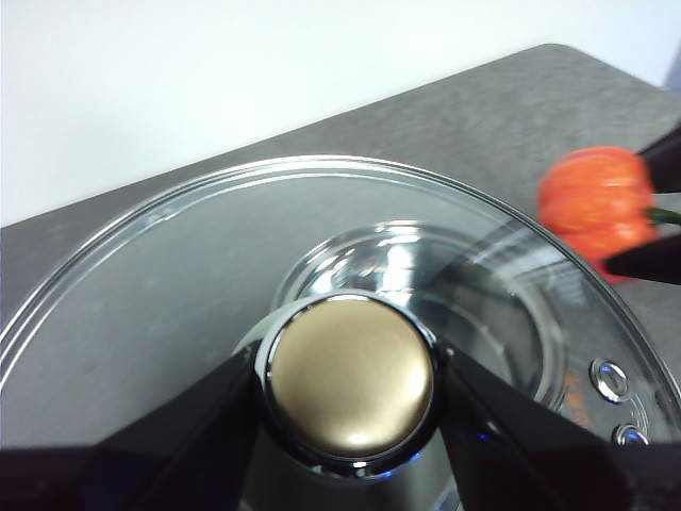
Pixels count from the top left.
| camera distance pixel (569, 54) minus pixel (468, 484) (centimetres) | 91.8 |
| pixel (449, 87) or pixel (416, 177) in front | pixel (416, 177) |
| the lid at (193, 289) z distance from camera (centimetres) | 19.2 |
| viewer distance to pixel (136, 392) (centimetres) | 17.7 |
